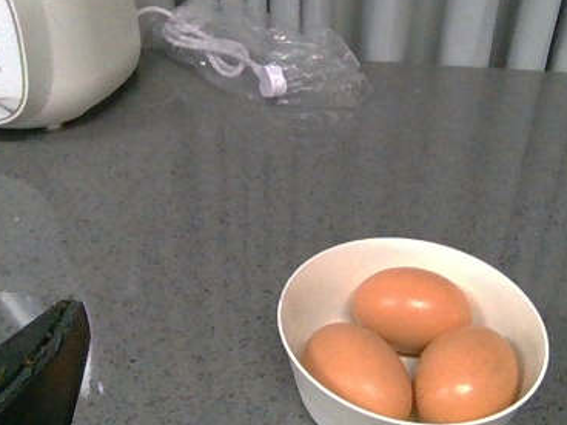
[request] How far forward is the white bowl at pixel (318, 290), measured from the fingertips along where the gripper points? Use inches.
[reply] 6.4 in
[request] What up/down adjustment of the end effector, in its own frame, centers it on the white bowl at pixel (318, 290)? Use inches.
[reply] 5.0 in down
